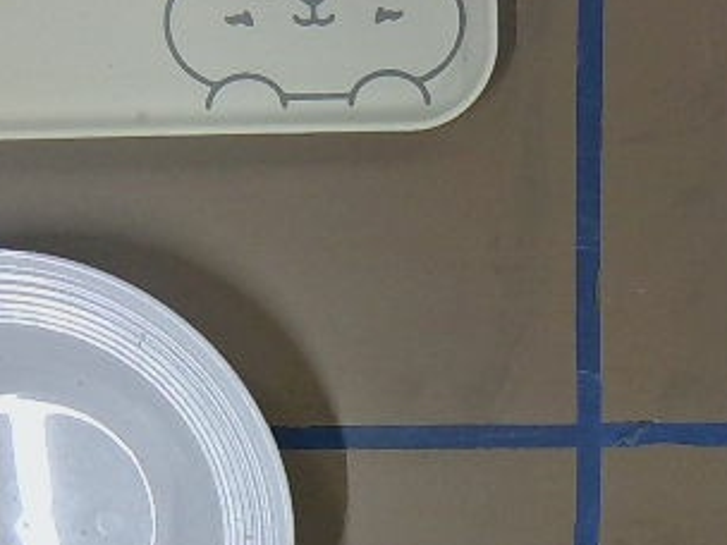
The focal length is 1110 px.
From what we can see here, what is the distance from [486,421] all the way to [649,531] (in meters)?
0.083

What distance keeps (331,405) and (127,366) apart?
0.265ft

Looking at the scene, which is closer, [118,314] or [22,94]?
[118,314]

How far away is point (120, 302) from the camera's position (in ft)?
1.421

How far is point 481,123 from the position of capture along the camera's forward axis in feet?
1.460

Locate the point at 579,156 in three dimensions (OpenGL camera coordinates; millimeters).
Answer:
(86, 46, -441)

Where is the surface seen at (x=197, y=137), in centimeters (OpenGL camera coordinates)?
(-6.4, 5.2, -45.8)

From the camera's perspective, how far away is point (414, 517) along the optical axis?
45.8 cm

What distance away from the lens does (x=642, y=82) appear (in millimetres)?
437

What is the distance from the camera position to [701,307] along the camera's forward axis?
0.439 meters

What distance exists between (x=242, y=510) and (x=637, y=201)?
0.650 ft

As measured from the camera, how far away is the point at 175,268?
46.3 cm

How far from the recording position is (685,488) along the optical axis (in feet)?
1.456

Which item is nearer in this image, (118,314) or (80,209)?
(118,314)

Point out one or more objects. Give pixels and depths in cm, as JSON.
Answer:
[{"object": "white round plate", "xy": [8, 524], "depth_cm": 47.0}]

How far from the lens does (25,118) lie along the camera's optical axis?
1.524ft

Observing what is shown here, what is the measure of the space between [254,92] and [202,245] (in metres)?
0.064
